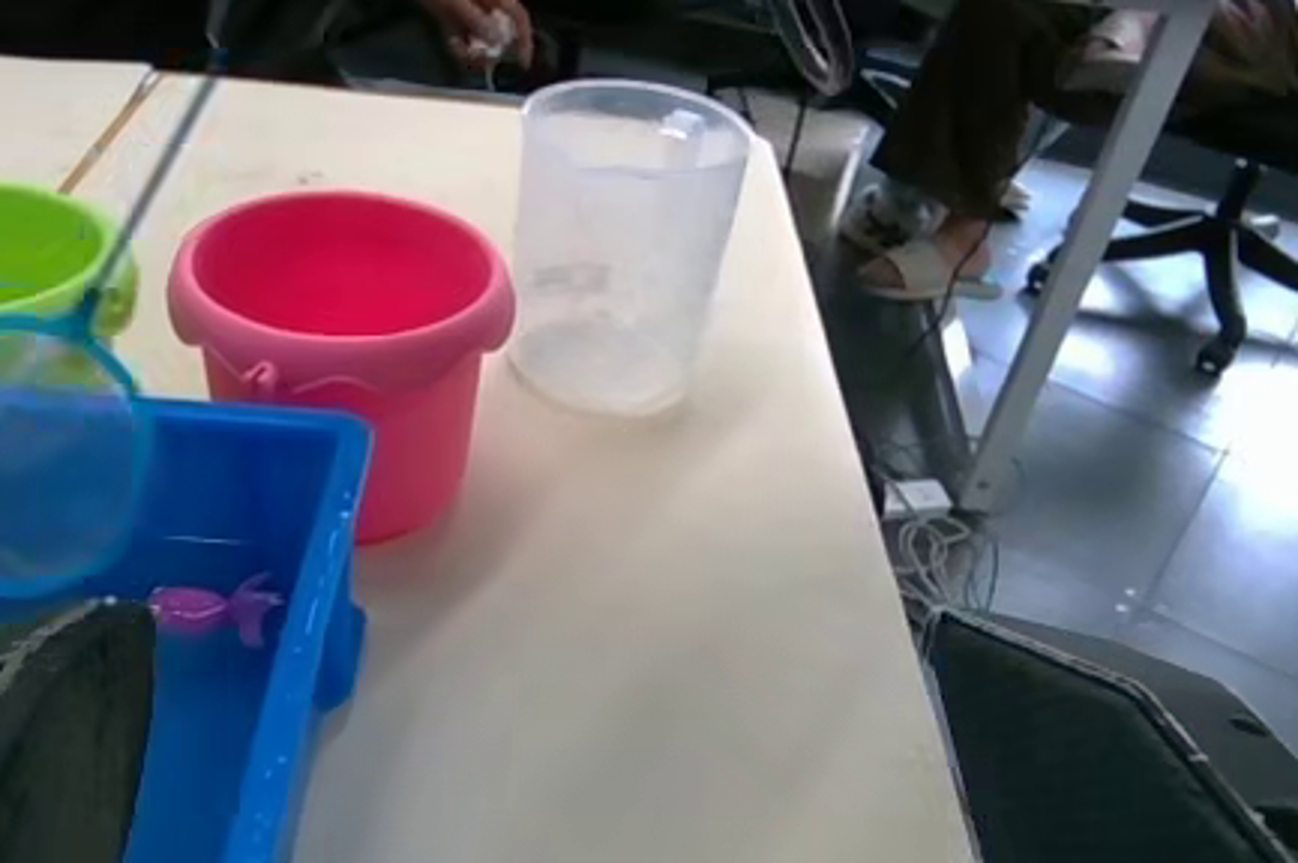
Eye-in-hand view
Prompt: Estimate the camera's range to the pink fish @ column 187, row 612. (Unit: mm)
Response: 350 millimeters from the camera.

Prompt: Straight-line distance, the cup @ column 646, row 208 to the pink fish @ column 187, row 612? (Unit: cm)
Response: I'd say 22.3 centimeters.

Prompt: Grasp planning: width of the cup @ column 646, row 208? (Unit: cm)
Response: roughly 8.1 centimeters

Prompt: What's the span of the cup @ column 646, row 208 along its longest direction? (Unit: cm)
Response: 13.9 centimeters, roughly.

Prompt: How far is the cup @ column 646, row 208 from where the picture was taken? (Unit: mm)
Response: It's about 433 millimeters away.

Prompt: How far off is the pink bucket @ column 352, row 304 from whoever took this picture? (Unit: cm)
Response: Around 43.8 centimeters.

